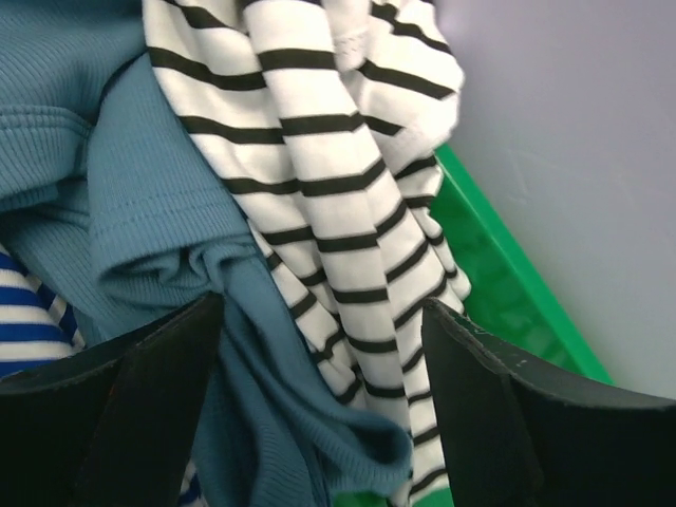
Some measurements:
The green tray at pixel 510,301 would fall on which page of a book spread, left or right, if the image is printed mirrored?
[a] left
[b] right
Answer: [a] left
Is the right half of the image free of the part of the green tray at pixel 510,301?
[a] no
[b] yes
Answer: [a] no
If you stood in front of the camera facing into its lens, which hand would be on the side of the striped cloth at pixel 38,326: right or left?
[a] right
[b] left
Answer: [a] right
